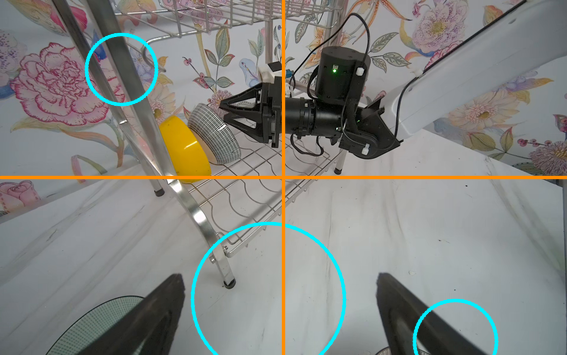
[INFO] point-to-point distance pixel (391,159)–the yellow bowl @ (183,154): 47.1cm
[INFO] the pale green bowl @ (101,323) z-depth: 21.8cm
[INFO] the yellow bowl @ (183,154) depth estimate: 29.2cm
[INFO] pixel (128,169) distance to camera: 44.2cm
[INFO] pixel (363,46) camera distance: 70.3cm
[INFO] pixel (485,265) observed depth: 32.5cm
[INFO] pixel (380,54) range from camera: 67.4cm
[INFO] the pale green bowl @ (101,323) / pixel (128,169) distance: 30.9cm
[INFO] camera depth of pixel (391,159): 50.2cm
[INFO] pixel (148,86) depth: 44.8cm
